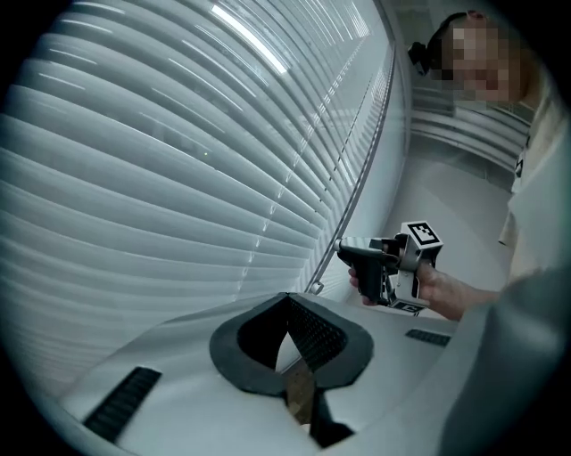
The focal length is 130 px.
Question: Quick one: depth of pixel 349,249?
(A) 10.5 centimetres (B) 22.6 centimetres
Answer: (B) 22.6 centimetres

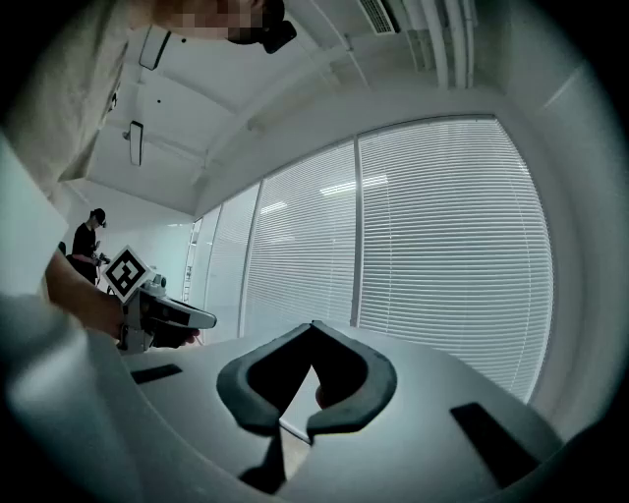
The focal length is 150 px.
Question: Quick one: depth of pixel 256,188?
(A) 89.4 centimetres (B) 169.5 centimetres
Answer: (B) 169.5 centimetres

